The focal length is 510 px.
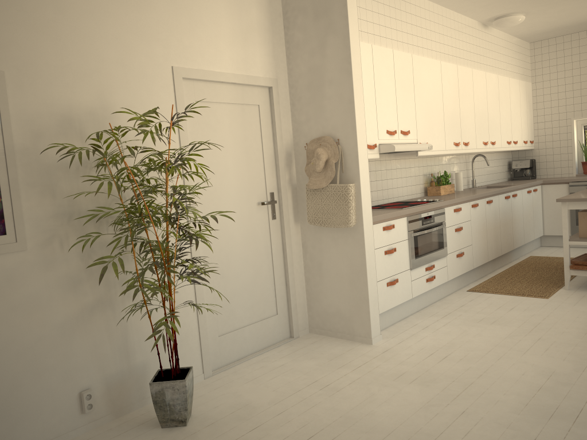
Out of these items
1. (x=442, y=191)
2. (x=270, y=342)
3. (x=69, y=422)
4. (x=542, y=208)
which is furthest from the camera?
(x=542, y=208)

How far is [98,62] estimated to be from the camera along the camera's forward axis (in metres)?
2.83

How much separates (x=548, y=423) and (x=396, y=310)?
1.81 m

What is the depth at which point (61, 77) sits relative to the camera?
2673 mm

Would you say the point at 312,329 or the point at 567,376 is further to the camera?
the point at 312,329

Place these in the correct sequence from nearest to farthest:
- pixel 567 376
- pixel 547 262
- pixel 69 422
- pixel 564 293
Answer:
pixel 69 422 < pixel 567 376 < pixel 564 293 < pixel 547 262

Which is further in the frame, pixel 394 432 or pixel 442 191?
pixel 442 191

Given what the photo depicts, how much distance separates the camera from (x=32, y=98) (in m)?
2.57

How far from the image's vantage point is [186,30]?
10.7ft

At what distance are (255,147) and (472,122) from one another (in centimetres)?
314

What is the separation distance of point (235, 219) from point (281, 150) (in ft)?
2.25

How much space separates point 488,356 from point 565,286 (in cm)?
195

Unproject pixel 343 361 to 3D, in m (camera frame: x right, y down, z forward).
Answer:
(0.34, 0.99, 3.46)

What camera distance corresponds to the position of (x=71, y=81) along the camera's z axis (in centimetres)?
272

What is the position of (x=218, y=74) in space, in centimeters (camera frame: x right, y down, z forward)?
(-51, -96, 345)

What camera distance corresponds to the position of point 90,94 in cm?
279

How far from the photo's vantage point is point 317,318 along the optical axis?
407 centimetres

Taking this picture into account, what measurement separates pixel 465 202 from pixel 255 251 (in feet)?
8.07

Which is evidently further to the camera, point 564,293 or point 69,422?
point 564,293

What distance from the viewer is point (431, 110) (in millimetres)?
5061

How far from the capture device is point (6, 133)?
8.07 ft

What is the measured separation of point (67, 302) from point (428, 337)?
2.51 metres

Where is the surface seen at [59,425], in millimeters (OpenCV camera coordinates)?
(-1220, 1093, 2655)
